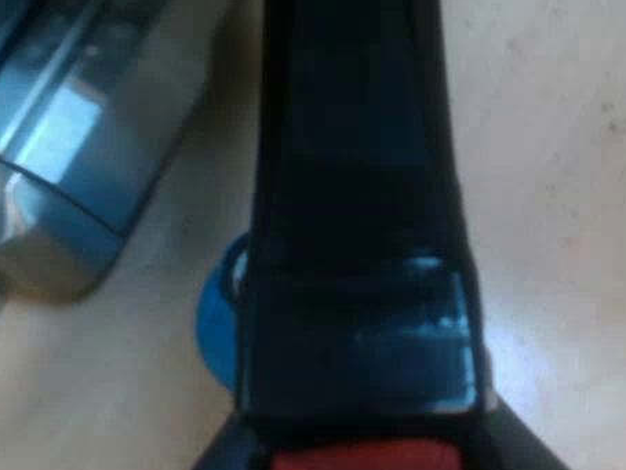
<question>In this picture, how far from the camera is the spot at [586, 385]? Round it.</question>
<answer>25 centimeters.</answer>
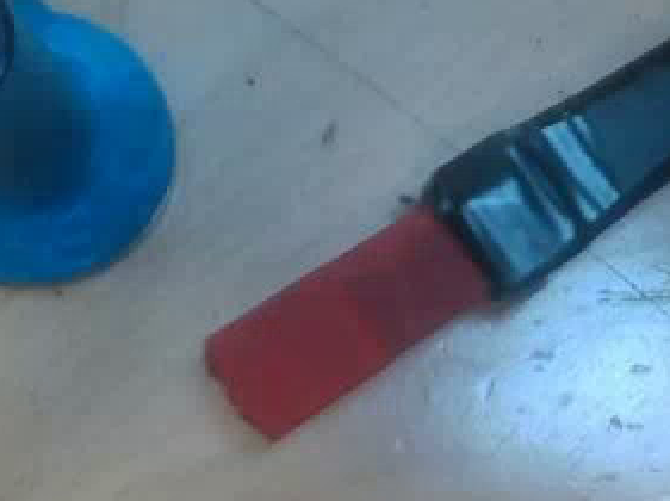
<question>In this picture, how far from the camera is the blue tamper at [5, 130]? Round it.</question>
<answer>22 centimeters.</answer>
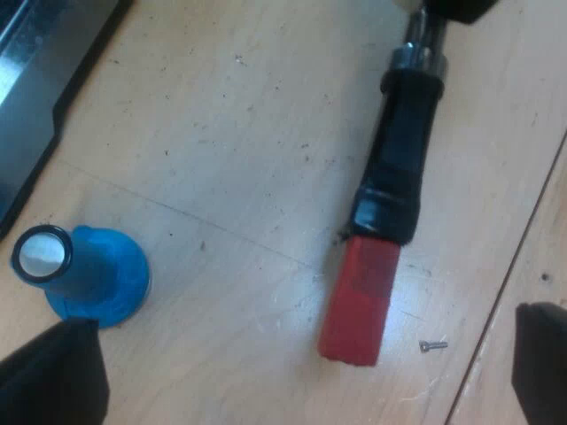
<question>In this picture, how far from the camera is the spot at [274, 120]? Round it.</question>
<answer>30 centimeters.</answer>
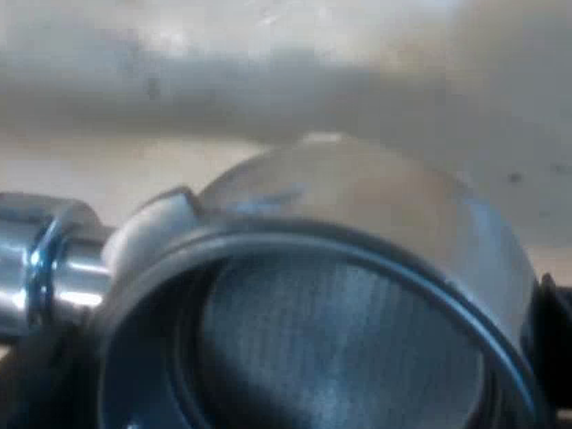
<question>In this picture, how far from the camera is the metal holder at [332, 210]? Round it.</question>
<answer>10 centimeters.</answer>
